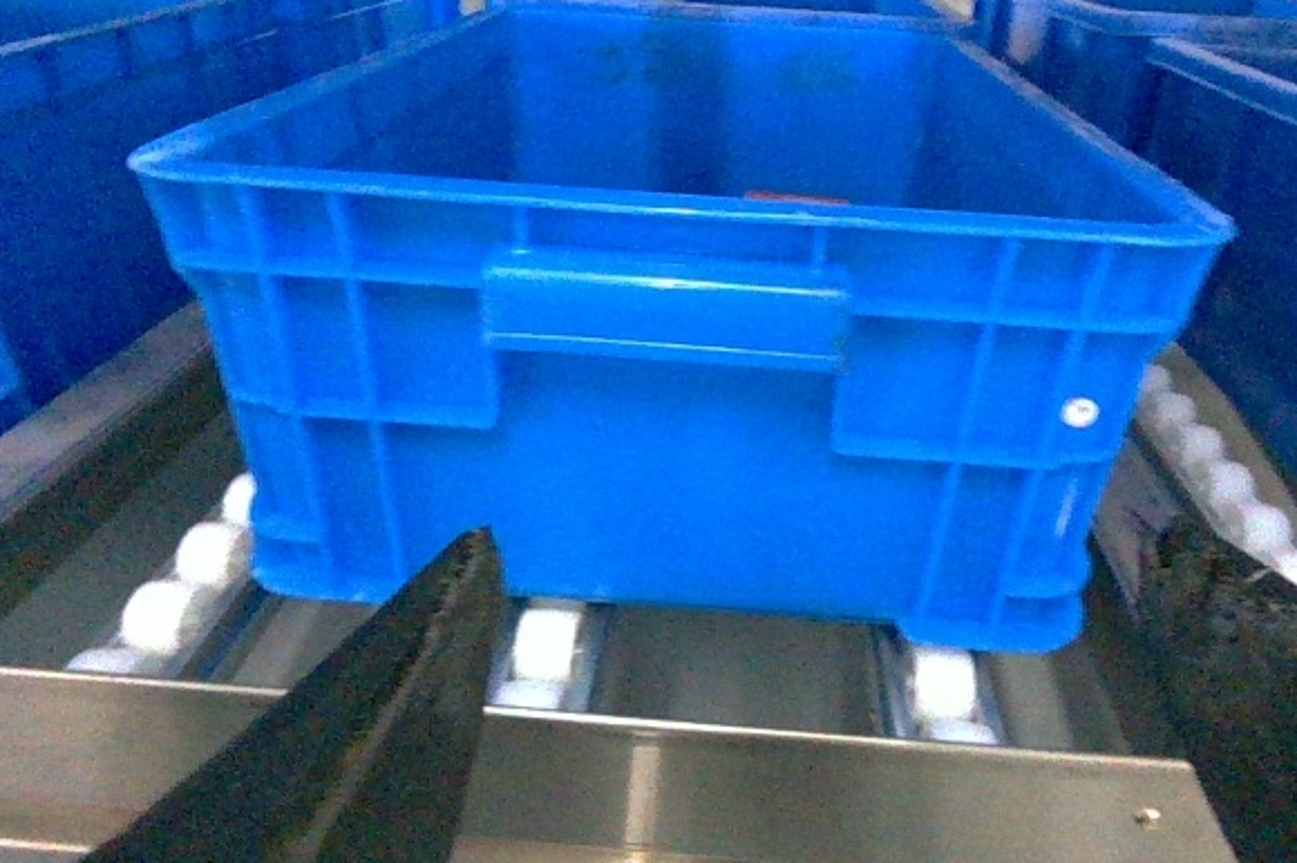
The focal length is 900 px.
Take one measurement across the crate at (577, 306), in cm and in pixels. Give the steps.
Physical size ~ 28.8 cm
Edges: (189, 277), (1154, 351)
Size in pixels = sqrt((1154 - 189)**2 + (351 - 277)**2) = 968 px
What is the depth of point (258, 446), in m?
0.295
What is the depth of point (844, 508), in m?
0.286
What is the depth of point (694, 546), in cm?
29.7
